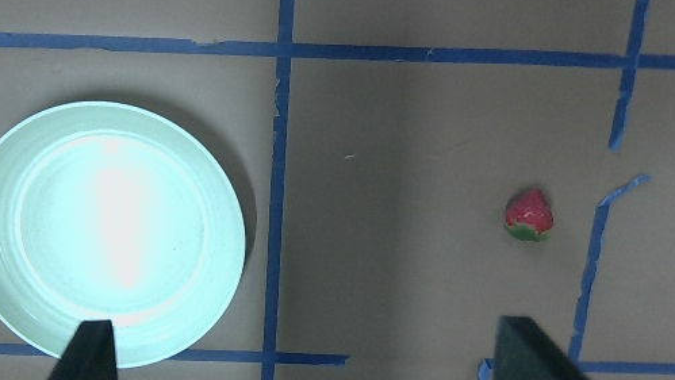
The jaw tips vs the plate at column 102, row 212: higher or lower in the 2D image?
Lower
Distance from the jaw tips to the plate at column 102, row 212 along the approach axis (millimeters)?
293 millimeters
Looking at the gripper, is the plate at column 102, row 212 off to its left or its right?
Left
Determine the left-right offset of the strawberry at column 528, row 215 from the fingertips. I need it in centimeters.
Right by 16.8 centimeters
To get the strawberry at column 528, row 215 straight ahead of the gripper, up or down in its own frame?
Down
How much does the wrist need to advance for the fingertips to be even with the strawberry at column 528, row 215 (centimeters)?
27.9 centimeters
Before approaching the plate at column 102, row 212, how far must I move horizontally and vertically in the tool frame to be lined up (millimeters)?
Left by 131 millimeters, then down by 45 millimeters
